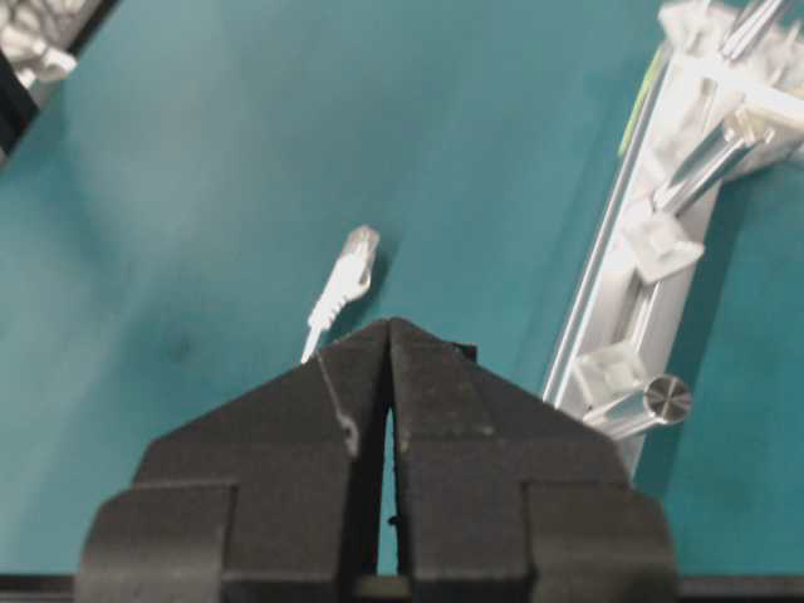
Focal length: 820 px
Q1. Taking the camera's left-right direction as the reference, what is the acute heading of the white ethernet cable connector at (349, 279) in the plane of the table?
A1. 67°.

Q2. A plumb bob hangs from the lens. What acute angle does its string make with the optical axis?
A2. 21°.

